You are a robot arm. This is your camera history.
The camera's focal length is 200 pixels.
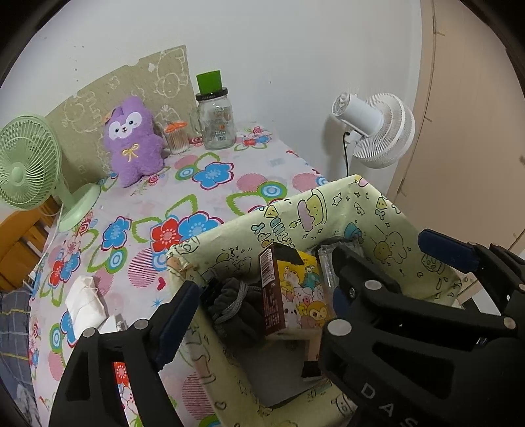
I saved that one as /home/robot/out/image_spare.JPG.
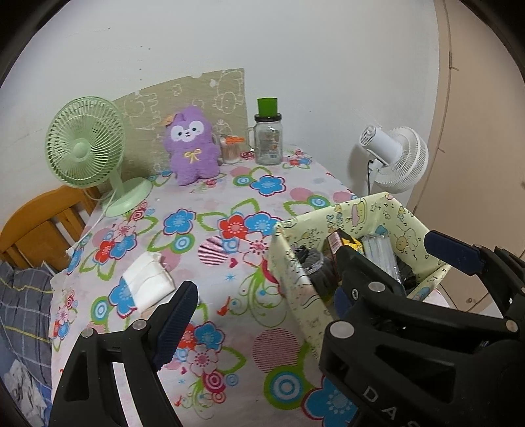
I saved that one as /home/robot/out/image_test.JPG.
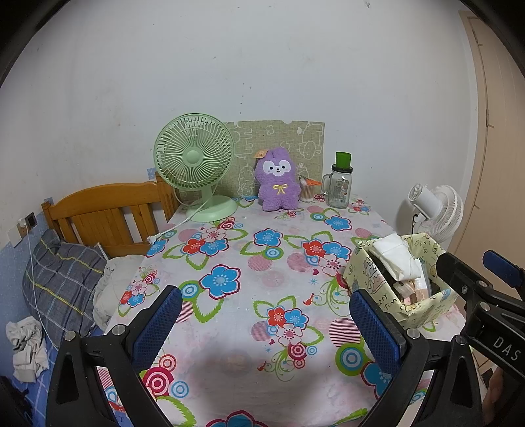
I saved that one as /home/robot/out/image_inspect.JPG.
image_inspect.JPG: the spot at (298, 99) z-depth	23.4 in
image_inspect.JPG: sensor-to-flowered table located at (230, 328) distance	11.6 in
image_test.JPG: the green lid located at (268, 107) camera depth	17.4 in
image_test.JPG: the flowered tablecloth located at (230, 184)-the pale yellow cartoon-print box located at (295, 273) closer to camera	the pale yellow cartoon-print box
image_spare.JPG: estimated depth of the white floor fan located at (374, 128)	20.4 in
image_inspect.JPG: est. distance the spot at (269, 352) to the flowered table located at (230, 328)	3.0 in
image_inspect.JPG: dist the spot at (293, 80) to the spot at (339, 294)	26.4 in
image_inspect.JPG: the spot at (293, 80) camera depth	21.9 in
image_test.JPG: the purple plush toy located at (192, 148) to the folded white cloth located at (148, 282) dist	13.8 in
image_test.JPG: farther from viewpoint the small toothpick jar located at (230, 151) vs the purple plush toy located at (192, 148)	the small toothpick jar
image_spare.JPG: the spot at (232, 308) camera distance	5.3 in
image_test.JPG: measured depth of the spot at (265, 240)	13.5 in
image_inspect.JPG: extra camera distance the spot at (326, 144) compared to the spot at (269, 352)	16.8 in
